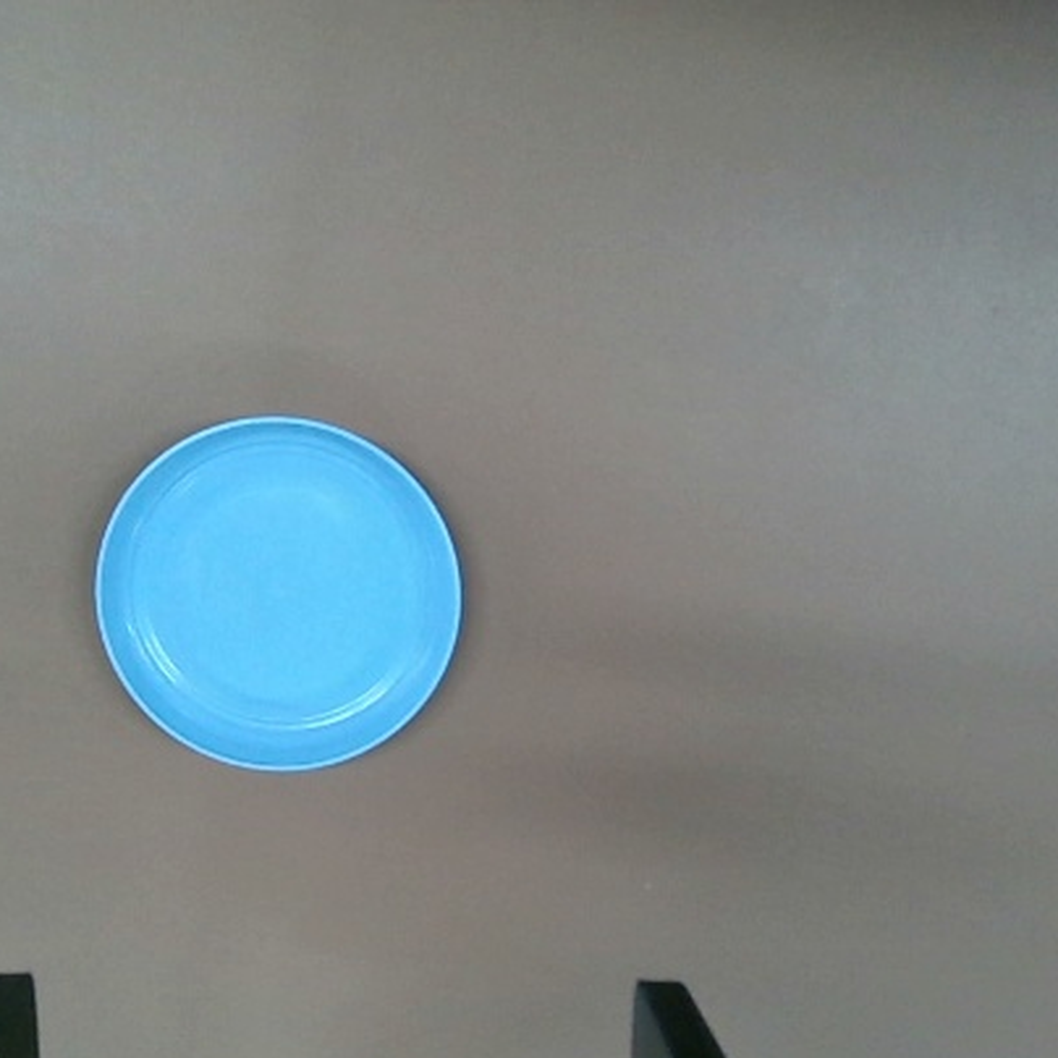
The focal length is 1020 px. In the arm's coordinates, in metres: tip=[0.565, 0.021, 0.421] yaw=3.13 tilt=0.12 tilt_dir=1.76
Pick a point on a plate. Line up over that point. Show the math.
Plate: at (281, 603)
Spot straight below the gripper: (367, 565)
Gap right in the picture: about -0.049 m
Gap up in the picture: about -0.022 m
Picture right, in the arm's axes = (cos(yaw), sin(yaw)) = (cos(3.13), sin(3.13)) = (-1.000, 0.012)
Picture up, in the arm's axes = (-sin(yaw), cos(yaw)) = (-0.012, -1.000)
Move = gap right * picture right + gap up * picture up = -0.049 * (-1.000, 0.012) + (-0.022) * (-0.012, -1.000) = (0.049, 0.021) m
Goal = tip + move = (0.565, 0.021) + (0.049, 0.021) = (0.614, 0.042) m
Length of the move = sqrt(0.049^2 + 0.021^2) = 0.053 m
Lined up before moving (within 0.02 m)? 0.053 >= 0.02, so no
